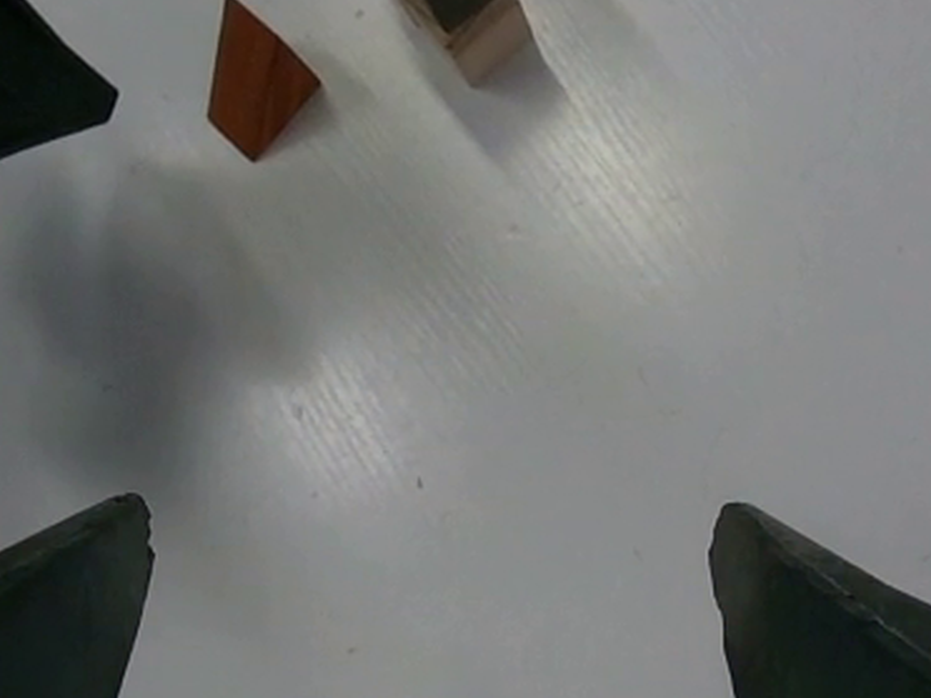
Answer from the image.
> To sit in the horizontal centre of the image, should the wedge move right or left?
right
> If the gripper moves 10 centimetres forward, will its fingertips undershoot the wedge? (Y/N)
Y
